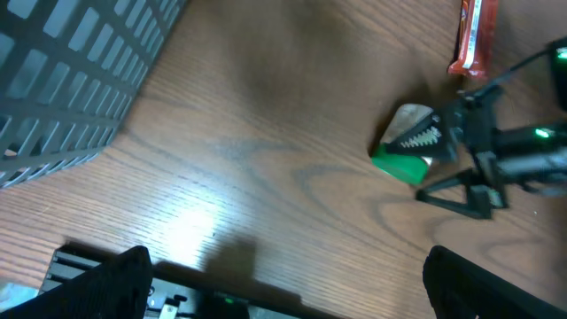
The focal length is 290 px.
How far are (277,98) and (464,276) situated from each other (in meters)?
0.33

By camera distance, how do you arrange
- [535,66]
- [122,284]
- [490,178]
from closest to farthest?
[122,284]
[490,178]
[535,66]

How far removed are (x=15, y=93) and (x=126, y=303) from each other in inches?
5.11

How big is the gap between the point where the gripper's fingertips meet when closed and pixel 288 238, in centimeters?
29.7

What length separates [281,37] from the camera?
37.3cm

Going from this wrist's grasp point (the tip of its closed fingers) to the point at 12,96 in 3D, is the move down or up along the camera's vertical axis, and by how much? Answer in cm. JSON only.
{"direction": "up", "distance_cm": 6.5}

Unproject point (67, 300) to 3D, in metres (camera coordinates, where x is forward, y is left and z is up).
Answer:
(0.062, 0.047, -0.031)

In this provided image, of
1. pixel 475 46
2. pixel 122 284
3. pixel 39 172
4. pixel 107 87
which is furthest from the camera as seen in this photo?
pixel 475 46

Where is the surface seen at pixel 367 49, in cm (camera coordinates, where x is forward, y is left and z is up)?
(39.3, -11.2, 15.2)

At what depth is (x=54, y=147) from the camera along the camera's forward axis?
0.20 meters

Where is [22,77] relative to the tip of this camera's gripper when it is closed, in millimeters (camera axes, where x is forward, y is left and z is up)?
(46, 130, 75)

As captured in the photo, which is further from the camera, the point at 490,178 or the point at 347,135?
the point at 347,135

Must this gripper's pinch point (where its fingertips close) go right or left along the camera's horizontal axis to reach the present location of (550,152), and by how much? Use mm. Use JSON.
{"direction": "right", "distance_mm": 233}

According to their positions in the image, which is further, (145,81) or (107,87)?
(145,81)

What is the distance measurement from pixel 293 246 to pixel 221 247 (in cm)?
9.5

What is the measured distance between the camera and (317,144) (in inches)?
15.20

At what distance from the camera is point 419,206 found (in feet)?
1.36

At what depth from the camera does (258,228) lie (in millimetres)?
377

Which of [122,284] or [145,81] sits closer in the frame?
[122,284]

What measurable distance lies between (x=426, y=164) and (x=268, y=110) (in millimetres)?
202

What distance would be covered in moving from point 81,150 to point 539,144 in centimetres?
40.6

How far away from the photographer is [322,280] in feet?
1.29

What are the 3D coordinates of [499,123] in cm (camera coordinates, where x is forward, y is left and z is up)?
(43.0, -32.3, 5.5)

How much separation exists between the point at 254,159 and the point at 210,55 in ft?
0.47

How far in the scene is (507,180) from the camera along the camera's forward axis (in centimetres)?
27.7

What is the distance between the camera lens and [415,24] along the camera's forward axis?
0.40 m

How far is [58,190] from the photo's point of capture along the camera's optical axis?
337mm
